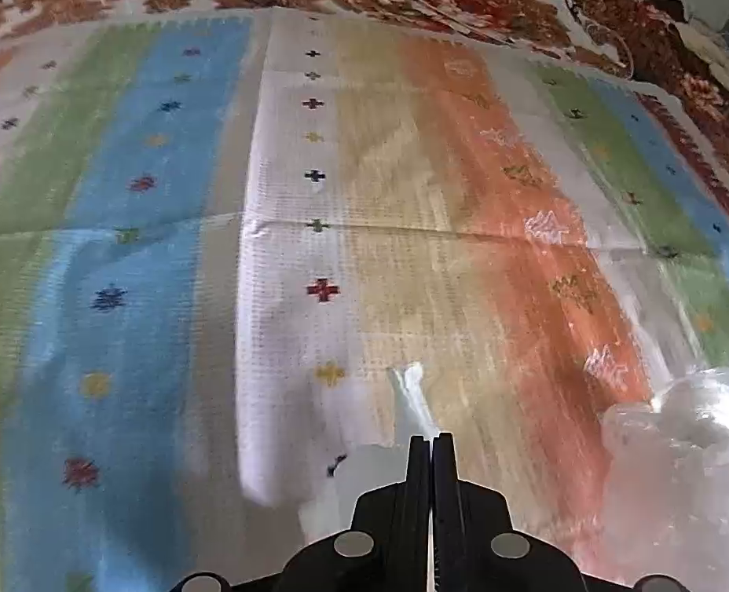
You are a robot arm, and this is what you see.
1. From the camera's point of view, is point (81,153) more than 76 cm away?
No
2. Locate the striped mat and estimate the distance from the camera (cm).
(147,255), 30.7 cm
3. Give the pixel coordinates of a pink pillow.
No pink pillow in view, so I can't say.
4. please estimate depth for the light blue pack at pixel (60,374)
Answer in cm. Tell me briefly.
I can't tell, because I don't see any light blue pack.
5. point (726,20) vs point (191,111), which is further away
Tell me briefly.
Farther: point (726,20)
